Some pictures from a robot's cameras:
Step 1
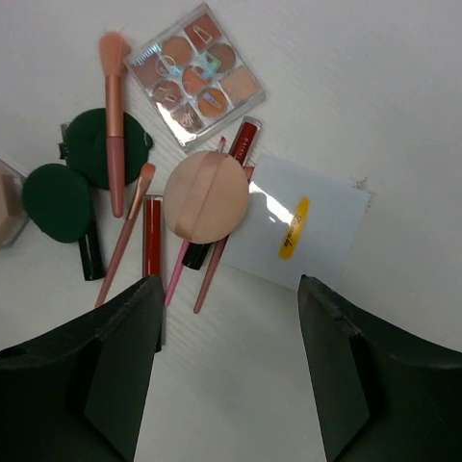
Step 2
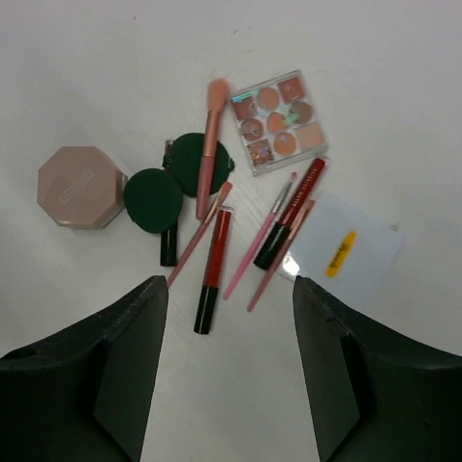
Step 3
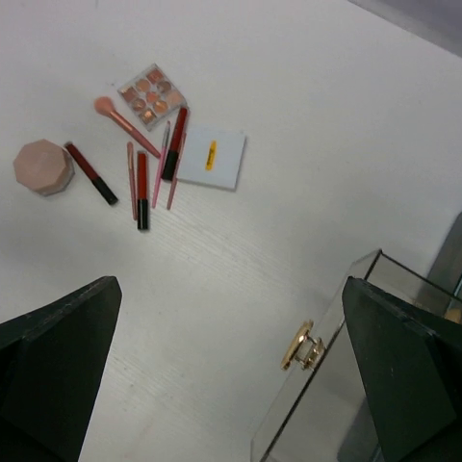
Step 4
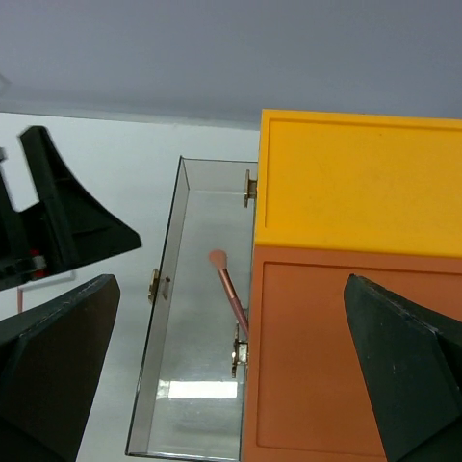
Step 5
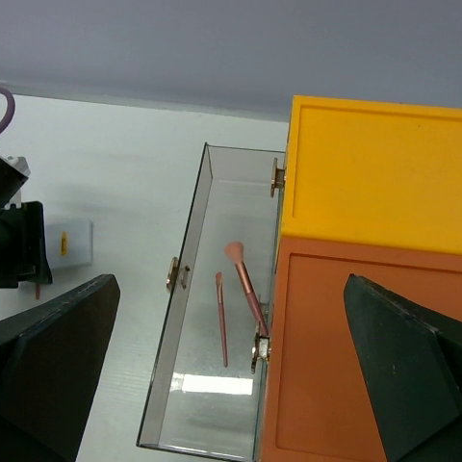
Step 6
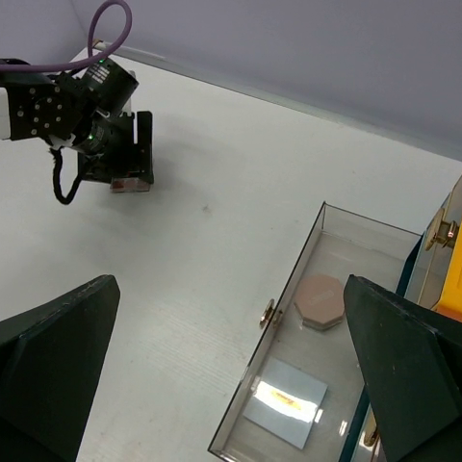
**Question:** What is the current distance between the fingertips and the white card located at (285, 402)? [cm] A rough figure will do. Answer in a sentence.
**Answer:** The fingertips are 36 cm from the white card located at (285, 402).

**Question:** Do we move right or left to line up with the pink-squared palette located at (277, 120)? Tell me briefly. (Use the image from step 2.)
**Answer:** right

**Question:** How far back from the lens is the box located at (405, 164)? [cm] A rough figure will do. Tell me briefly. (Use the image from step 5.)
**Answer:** About 33 cm.

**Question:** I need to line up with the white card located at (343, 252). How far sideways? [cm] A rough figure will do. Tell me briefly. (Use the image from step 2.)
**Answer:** Probably 9 cm right.

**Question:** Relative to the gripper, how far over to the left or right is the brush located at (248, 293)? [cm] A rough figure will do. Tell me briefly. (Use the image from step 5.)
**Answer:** About 2 cm right, I think.

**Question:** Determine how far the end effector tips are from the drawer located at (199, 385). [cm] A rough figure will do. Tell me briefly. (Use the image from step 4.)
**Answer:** About 38 cm straight-line.

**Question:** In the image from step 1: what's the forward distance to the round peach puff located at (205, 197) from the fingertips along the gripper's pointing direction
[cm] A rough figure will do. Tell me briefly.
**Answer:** Roughly 8 cm.

